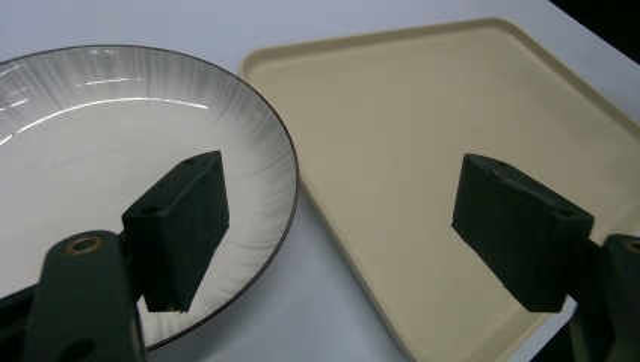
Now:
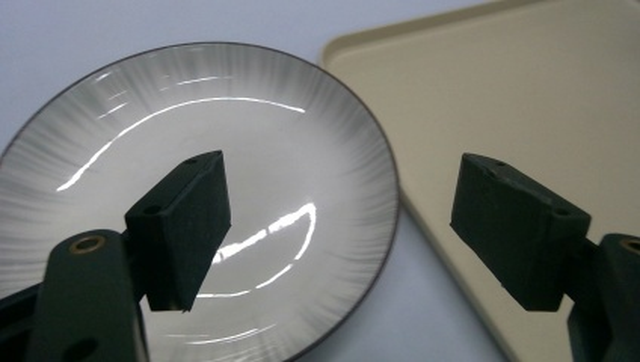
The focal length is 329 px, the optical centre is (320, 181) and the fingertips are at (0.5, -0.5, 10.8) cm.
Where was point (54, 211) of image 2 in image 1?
out of view
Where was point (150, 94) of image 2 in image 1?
[60, 90]
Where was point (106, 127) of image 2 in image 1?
[7, 121]
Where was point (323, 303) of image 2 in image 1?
[220, 285]
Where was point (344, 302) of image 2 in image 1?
[239, 283]
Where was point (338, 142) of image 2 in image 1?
[251, 144]
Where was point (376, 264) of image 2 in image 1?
[271, 250]
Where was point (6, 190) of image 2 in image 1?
out of view
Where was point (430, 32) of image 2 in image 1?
[347, 52]
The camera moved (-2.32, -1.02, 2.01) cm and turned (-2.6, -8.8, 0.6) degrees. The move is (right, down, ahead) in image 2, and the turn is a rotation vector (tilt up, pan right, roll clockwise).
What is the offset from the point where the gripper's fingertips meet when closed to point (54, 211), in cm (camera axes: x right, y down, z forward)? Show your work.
In image 1: out of view, so can't triangulate
Depth ≈ 15.6 cm
Right of the camera ≈ -12.8 cm
Down from the camera ≈ 1.4 cm
Offset = (right, down, depth) - fingertips = (-12.8, 1.4, 15.6) - (0.5, -0.5, 10.8) = (-13.3, 1.9, 4.8) cm
Is that point where the fingertips would close? no
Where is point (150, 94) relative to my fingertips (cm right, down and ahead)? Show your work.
In image 1: (60, 90)
Lens distortion: small
Corrected for the turn = (60, 90) rotated by (2.6, 8.8, -0.6) degrees = (130, 86)
Disparity in x = 130 - 150 = -20 px
Pixels from centre = 130 - 320 = -190 px
Depth = (focal length * move right - pixels from centre * move ahead) / disparity = (329 * (-2.32) - (-190) * 2.01) / (-20) = (-763.28 - (-381.9)) / (-20) = -381.38 / (-20) = 19.1 cm
Right of the camera = (x - centre x) * depth / focal length = (150 - 320) * 19.1 / 329 = -9.9 cm
Down from the camera = (y - centre y) * depth / focal length = (94 - 181) * 19.1 / 329 = -5.1 cm
Offset = (right, down, depth) - fingertips = (-9.9, -5.1, 19.1) - (0.5, -0.5, 10.8) = (-10.4, -4.6, 8.3) cm
Is that point where the fingertips would close? no
